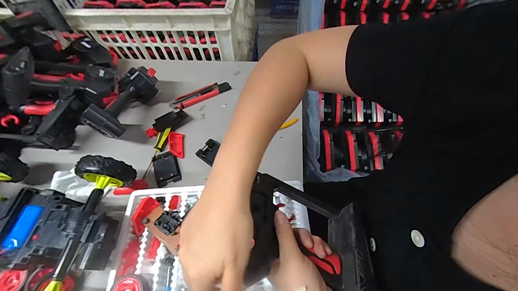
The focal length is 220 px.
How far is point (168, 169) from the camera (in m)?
0.50
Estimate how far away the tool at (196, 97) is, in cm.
61.2
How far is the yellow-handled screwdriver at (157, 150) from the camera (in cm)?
52.5
